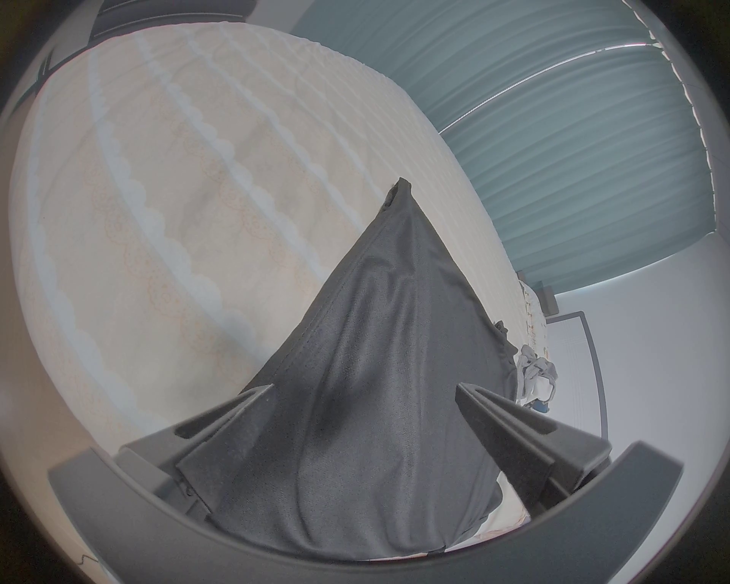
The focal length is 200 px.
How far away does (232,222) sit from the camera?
0.384 feet

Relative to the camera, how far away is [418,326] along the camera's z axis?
20.9cm

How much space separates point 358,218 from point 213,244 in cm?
14.3

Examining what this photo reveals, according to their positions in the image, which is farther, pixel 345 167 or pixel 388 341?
pixel 345 167

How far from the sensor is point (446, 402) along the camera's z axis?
214 millimetres

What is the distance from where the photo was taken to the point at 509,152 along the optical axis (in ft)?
3.198

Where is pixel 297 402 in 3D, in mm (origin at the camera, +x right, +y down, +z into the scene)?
(-42, 70, 113)

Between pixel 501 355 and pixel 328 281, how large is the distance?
1.534ft

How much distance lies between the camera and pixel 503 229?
4.427 feet

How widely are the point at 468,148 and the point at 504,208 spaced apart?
51.7 cm

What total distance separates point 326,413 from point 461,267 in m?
0.364

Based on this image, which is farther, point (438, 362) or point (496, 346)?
point (496, 346)

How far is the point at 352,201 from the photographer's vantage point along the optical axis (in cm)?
20.6

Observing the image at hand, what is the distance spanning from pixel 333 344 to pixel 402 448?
0.118 metres

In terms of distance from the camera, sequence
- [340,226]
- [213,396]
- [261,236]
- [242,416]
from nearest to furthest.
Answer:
[242,416]
[213,396]
[261,236]
[340,226]

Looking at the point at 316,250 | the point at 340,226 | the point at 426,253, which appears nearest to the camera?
the point at 316,250

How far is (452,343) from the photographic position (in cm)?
25.0

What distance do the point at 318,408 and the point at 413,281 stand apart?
16.2 cm

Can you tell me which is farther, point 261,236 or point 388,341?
point 388,341

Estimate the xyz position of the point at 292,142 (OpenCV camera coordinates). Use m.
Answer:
(-0.074, -0.156, 0.168)

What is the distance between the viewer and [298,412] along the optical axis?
4.36 inches

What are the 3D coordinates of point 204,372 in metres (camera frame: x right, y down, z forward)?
(-0.089, 0.045, 0.088)

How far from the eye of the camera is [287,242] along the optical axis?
14.4 cm
